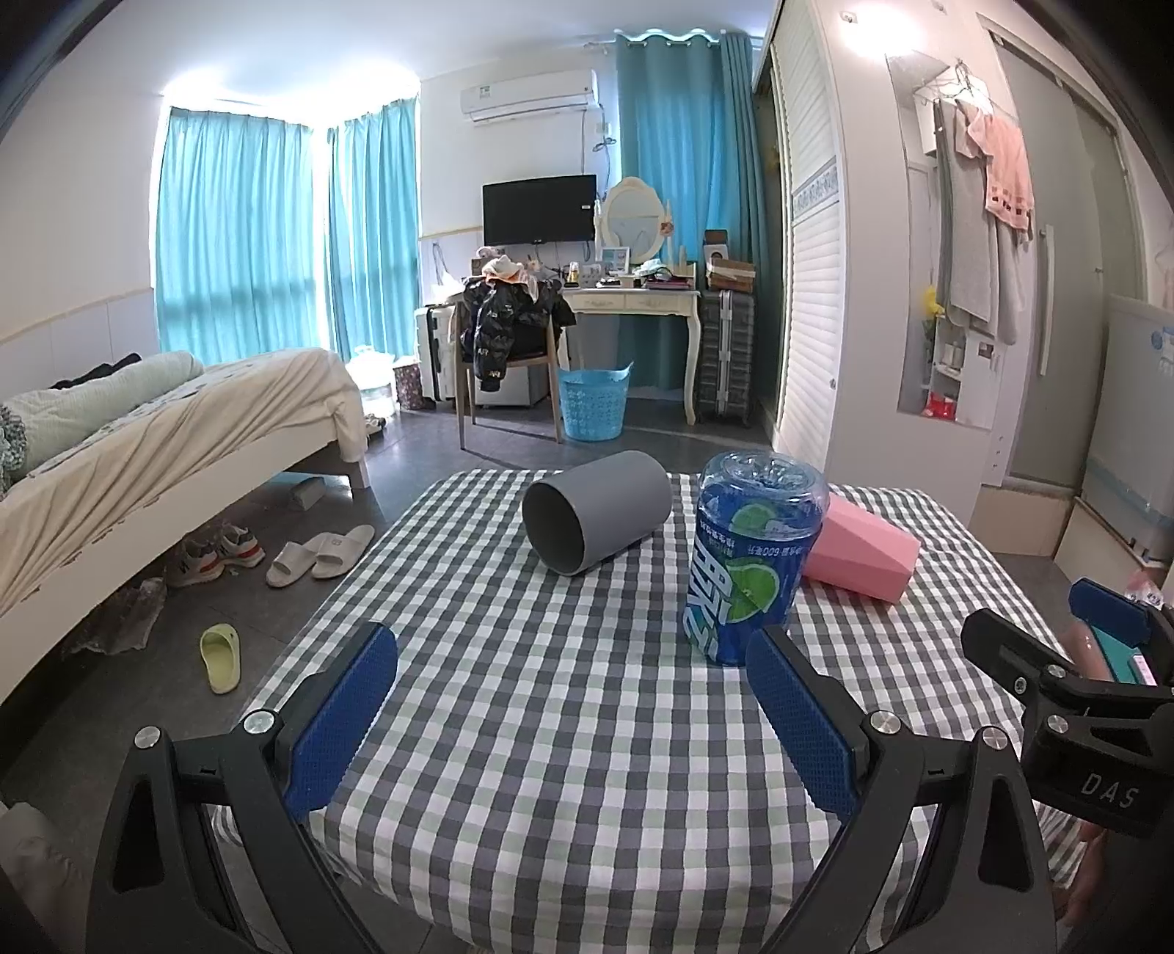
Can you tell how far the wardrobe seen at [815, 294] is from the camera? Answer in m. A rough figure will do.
1.25 m

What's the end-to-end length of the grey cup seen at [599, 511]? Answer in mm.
118 mm

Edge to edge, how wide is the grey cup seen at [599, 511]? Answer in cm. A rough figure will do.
7 cm

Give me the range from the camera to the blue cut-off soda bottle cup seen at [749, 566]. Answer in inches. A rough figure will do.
8 in

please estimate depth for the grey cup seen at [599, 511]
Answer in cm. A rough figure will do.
30 cm

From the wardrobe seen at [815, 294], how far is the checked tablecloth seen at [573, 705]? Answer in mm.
1553 mm

